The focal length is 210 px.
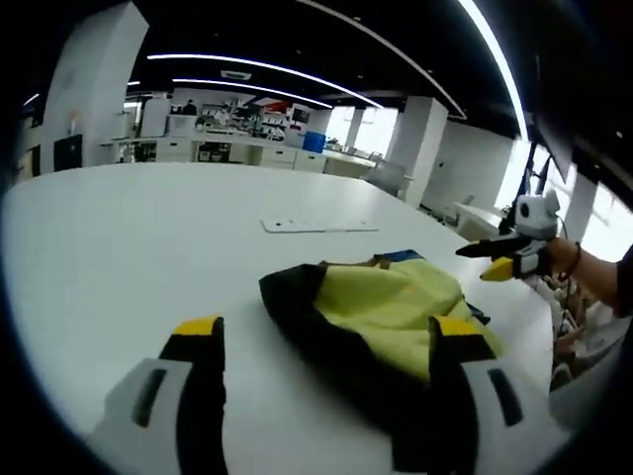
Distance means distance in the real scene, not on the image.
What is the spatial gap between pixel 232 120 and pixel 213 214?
19.862 ft

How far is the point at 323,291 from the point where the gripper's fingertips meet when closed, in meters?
0.108

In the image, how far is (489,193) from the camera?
11.756 feet

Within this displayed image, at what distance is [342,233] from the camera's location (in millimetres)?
472

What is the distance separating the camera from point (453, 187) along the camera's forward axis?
14.203 ft

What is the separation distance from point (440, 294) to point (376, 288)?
83 mm

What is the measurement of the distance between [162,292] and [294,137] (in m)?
2.943

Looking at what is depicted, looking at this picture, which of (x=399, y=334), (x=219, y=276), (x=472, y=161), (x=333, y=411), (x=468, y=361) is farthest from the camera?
(x=472, y=161)

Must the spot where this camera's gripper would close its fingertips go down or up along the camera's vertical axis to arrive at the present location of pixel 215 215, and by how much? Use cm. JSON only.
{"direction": "up", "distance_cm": 8.6}

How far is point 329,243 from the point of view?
40.9cm

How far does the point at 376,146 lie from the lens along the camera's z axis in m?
5.525

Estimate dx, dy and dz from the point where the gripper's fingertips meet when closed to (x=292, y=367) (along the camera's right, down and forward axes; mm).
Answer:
(-28, 76, 41)

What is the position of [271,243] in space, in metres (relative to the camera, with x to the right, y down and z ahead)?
(-0.091, 0.020, 0.353)

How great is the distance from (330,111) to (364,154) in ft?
7.996

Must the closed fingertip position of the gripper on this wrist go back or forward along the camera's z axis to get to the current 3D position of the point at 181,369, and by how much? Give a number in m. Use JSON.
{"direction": "back", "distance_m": 0.071}

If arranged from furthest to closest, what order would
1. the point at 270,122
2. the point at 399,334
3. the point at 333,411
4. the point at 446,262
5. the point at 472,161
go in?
the point at 270,122 → the point at 472,161 → the point at 446,262 → the point at 399,334 → the point at 333,411

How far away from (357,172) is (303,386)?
10.893ft

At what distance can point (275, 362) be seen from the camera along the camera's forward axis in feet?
0.541

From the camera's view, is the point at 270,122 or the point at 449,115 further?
the point at 270,122

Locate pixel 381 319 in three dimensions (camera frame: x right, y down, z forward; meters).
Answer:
(0.063, 0.097, 0.213)

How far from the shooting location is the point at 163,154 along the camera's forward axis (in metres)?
1.512

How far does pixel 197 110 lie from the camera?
4666 mm

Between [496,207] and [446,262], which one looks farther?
[496,207]

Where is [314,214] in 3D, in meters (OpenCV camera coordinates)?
(-0.027, -0.046, 0.527)

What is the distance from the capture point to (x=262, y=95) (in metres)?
5.596

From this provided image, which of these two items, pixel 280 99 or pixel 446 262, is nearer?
pixel 446 262

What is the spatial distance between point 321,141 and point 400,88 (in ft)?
10.593
